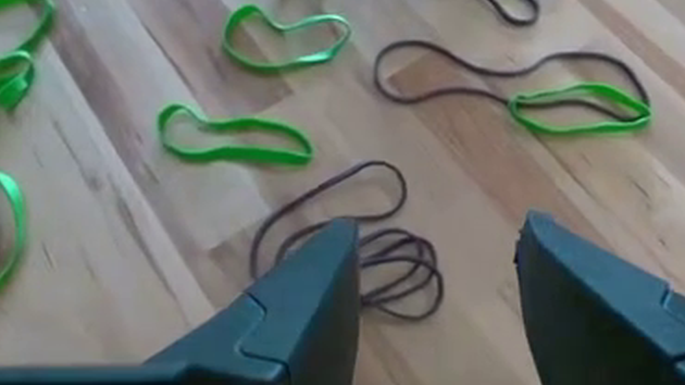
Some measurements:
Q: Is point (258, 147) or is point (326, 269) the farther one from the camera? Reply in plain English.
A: Of point (258, 147) and point (326, 269), the more distant from the viewpoint is point (258, 147).
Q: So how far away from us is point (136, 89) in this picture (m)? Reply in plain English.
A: The camera sees point (136, 89) at a depth of 0.306 metres.
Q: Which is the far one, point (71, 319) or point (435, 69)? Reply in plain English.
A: When point (71, 319) and point (435, 69) are compared by camera distance, the farther is point (435, 69).
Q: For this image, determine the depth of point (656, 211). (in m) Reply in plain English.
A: Point (656, 211) appears at a camera distance of 0.288 metres.
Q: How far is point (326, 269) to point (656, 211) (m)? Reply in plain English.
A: A straight line from point (326, 269) to point (656, 211) would be 0.260 metres long.
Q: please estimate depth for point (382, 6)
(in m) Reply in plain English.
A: Measured from the camera, point (382, 6) is 0.335 metres away.
